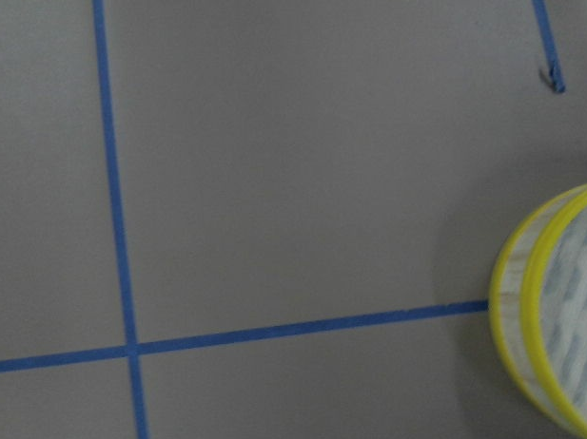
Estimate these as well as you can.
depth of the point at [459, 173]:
38.2 cm
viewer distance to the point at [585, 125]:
38.1 cm
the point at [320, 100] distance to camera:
39.4 cm
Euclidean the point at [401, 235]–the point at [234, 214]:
14.6 cm
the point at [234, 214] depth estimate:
38.6 cm
